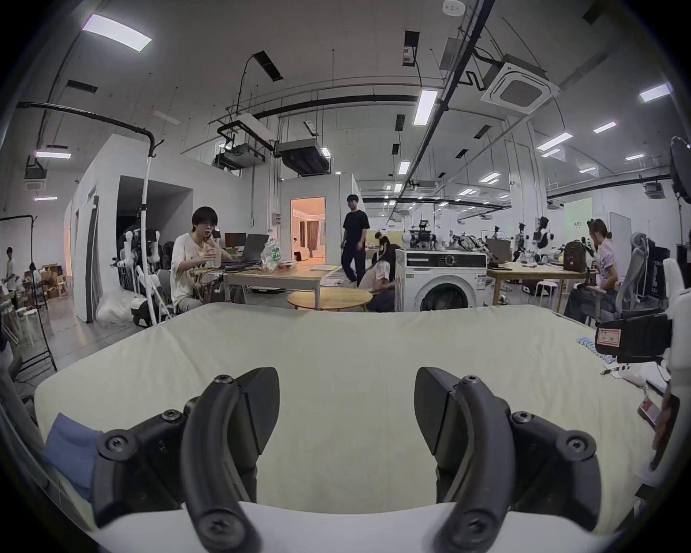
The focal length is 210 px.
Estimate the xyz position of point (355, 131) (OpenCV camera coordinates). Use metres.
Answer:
(0.359, -5.321, 6.467)

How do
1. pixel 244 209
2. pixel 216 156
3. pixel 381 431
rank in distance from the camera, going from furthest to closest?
pixel 244 209 → pixel 216 156 → pixel 381 431

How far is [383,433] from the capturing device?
11.51 inches

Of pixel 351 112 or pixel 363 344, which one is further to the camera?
pixel 351 112

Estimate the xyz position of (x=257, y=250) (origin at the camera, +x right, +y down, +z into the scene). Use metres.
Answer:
(-0.653, -0.193, 1.462)

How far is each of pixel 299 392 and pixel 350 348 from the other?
0.252 metres

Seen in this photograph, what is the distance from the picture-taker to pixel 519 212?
184.01 inches

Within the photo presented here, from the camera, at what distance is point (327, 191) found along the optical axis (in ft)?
19.647

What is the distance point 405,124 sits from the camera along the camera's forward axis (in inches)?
229.68

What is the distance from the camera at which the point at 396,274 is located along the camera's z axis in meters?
1.519

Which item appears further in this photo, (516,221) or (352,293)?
(516,221)

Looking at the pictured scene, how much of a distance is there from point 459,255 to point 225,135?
5385mm

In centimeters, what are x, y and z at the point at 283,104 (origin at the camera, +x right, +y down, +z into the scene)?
(-169.2, -471.1, 426.4)

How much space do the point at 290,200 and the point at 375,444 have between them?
6721mm

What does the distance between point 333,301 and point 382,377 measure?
4.027ft

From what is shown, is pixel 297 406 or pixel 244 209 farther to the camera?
pixel 244 209

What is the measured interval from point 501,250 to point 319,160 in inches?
194.81

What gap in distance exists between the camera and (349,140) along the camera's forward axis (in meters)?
7.033

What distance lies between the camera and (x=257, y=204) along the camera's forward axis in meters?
5.551

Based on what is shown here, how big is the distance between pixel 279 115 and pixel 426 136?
4.371 m

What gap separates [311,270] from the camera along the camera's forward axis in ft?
4.128

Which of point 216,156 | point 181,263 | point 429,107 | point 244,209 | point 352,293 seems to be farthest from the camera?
point 244,209

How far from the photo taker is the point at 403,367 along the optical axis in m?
0.509
